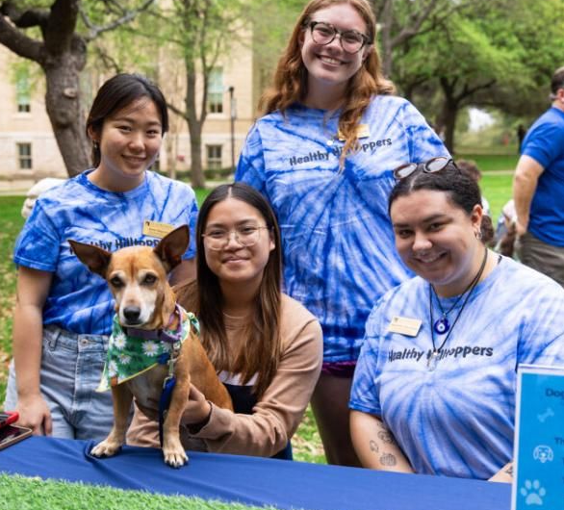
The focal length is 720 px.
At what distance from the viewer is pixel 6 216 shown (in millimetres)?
16550

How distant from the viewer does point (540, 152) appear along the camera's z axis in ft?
17.0

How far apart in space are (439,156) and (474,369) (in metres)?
0.85

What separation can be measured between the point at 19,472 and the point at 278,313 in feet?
3.53

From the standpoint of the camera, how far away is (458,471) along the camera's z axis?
87.8 inches

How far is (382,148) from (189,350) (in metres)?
1.23

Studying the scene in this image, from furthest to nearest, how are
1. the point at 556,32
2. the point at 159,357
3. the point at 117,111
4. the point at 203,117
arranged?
the point at 556,32, the point at 203,117, the point at 117,111, the point at 159,357

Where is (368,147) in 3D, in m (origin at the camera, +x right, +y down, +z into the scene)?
(0.35, -0.44, 2.93)

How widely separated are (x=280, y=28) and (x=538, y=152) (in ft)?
68.1

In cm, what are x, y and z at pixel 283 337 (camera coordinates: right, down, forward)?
(1, 31, 268)

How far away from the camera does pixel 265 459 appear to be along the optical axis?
215cm

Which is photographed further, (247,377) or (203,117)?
(203,117)

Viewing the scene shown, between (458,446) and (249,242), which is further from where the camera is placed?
(249,242)

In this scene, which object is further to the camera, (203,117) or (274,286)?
(203,117)

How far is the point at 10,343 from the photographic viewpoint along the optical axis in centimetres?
777

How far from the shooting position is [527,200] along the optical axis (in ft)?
17.4

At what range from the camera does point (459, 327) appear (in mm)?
2287

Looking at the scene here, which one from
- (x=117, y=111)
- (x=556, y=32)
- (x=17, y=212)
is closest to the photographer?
(x=117, y=111)

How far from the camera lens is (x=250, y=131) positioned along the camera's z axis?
3.16m

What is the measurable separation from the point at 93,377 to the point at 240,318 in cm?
60

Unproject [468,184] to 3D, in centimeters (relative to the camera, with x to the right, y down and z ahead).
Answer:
(61, -23, 236)

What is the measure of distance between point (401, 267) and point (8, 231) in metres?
12.5

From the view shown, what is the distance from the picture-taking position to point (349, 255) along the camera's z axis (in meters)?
2.92
